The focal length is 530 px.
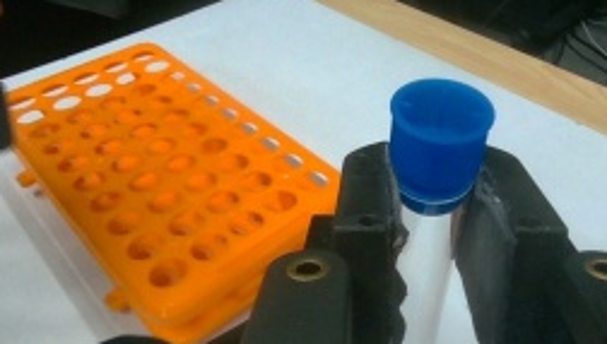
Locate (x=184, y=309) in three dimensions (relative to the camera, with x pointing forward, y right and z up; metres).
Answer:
(0.248, -0.053, -0.062)

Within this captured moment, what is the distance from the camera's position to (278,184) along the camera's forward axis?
11.76 inches

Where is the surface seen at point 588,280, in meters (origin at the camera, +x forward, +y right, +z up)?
(0.060, 0.035, -0.013)

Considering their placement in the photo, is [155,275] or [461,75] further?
[461,75]

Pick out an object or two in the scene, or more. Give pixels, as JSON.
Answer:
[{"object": "clear test tube", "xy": [420, 280]}]

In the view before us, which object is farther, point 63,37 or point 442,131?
point 63,37

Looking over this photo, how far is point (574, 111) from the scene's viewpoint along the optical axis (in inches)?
16.96

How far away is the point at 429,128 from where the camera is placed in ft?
0.232

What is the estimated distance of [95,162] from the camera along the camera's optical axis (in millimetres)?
327

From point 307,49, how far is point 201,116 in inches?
7.43

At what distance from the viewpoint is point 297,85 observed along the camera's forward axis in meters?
0.461

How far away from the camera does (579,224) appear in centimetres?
31.2

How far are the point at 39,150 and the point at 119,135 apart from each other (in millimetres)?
45

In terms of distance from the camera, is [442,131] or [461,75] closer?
[442,131]

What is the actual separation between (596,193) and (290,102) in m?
0.247

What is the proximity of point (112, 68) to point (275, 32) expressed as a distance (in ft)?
0.582

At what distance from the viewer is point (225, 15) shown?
577mm

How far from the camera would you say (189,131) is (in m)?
0.349
